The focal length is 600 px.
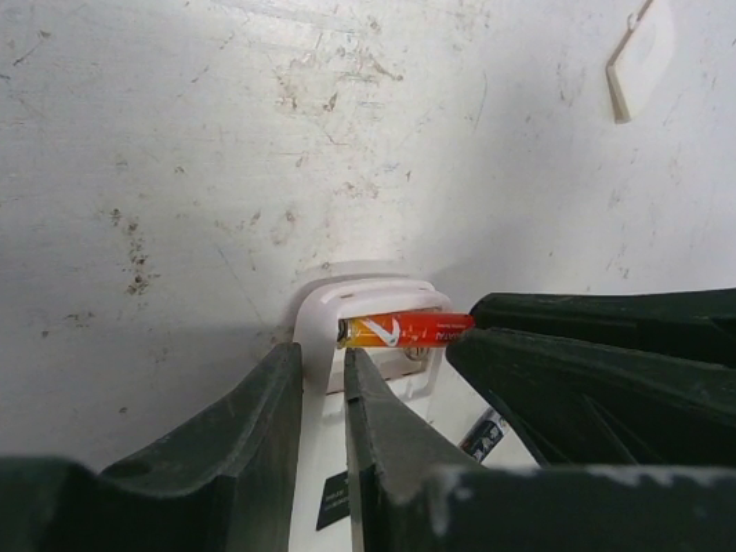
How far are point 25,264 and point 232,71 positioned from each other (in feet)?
0.186

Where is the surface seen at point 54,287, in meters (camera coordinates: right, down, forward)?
(-0.060, 0.002, 0.111)

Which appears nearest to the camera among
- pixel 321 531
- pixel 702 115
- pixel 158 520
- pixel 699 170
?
pixel 158 520

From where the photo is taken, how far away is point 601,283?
1.036 ft

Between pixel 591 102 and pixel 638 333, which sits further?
pixel 591 102

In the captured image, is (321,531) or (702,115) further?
(702,115)

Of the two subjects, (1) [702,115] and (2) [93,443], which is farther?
(1) [702,115]

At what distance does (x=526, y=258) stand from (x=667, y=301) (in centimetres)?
8.8

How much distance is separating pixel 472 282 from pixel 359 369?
0.108 m

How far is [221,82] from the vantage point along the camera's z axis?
0.408ft

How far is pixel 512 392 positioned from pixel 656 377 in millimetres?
37

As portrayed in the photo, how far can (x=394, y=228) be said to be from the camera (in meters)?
0.179

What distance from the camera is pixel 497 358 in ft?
0.522

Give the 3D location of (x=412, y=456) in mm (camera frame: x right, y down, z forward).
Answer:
(6, 24, 80)

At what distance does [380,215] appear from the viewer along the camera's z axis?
0.569 ft

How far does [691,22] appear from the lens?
299mm

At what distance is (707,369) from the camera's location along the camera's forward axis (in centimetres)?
13.6

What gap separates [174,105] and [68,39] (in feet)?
0.075

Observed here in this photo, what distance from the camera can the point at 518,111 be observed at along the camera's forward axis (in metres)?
0.210

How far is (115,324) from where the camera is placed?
122 millimetres

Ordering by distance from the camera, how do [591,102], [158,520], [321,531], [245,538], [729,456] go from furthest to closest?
[591,102]
[321,531]
[729,456]
[245,538]
[158,520]

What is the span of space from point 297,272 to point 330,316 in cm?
1.4

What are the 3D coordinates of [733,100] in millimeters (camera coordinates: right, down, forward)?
(232, -111, 388)
